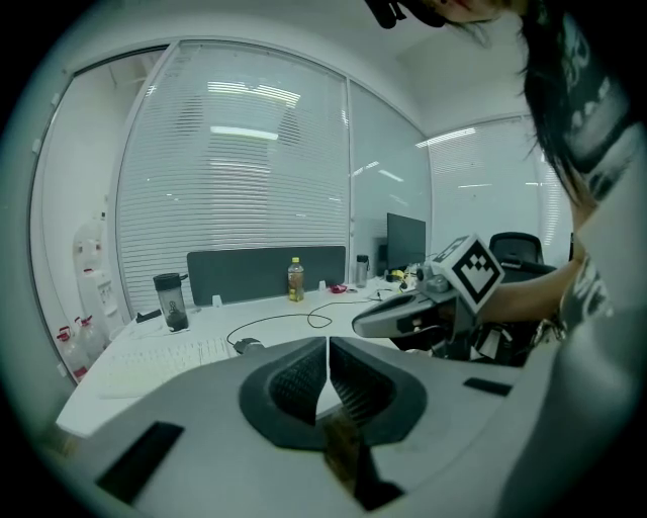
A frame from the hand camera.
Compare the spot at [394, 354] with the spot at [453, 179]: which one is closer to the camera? The spot at [394, 354] is nearer the lens.
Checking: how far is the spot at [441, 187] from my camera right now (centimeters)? Close to 145.0 centimetres.
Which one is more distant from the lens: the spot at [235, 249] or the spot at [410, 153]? It's the spot at [410, 153].
